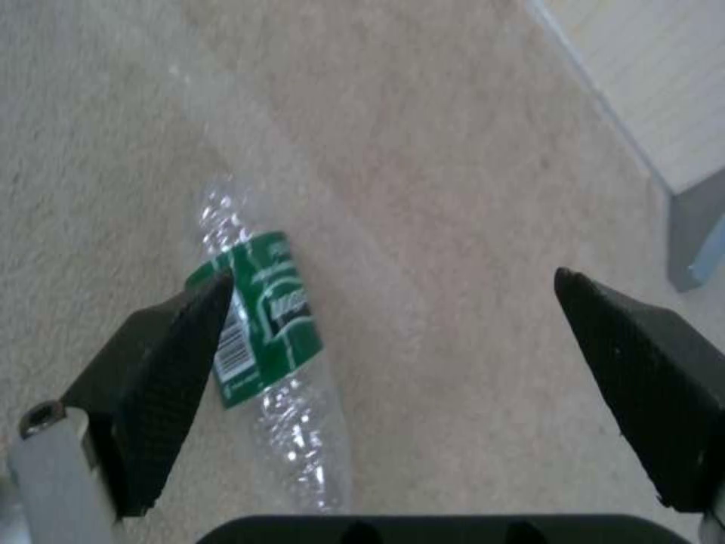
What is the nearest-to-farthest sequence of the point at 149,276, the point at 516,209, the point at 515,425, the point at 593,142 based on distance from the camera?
the point at 149,276 < the point at 515,425 < the point at 516,209 < the point at 593,142

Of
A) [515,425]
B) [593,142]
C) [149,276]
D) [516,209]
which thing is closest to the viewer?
[149,276]

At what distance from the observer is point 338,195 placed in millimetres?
235

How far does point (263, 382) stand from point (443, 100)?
238mm

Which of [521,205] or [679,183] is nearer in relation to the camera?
[521,205]

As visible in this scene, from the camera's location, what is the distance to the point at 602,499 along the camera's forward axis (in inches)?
11.22

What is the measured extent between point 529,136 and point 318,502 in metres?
0.324

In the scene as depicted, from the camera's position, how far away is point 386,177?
25.9 cm

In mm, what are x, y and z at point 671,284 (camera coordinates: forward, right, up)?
(440, 370, -10)

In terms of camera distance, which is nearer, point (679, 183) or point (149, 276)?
point (149, 276)

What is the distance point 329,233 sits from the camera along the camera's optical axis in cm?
22.4

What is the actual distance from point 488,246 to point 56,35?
28.3 cm

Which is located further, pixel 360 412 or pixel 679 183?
pixel 679 183

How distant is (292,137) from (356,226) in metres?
0.058

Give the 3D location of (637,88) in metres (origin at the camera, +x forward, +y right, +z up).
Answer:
(0.466, 0.350, 0.177)

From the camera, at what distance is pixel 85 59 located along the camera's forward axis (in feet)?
0.603

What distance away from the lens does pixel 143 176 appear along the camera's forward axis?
182 millimetres

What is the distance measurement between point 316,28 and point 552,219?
0.808 feet

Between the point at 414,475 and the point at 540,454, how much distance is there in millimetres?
112

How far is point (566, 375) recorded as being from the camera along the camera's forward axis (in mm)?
298

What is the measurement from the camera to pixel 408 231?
255 mm

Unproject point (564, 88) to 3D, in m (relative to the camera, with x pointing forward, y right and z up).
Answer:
(0.433, 0.238, 0.164)

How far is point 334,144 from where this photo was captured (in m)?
0.245
